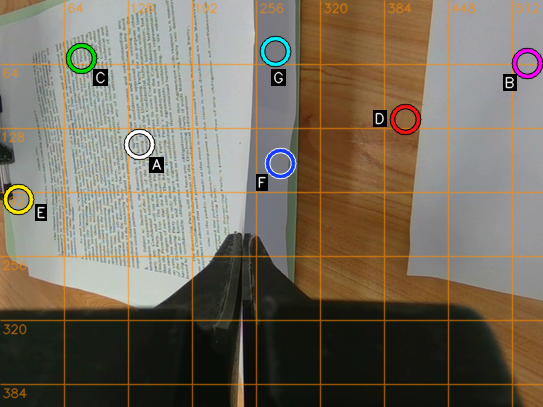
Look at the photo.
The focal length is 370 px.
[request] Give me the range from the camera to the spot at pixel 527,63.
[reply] 13cm, roughly.
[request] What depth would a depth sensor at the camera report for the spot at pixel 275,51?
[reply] Around 17cm.
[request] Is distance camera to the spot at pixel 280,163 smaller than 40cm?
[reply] Yes
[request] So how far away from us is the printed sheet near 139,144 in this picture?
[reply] About 23cm.
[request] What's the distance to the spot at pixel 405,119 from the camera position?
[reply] Close to 15cm.
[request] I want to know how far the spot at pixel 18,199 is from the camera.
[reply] Looks like 31cm.
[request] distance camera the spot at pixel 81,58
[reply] The depth is 24cm.
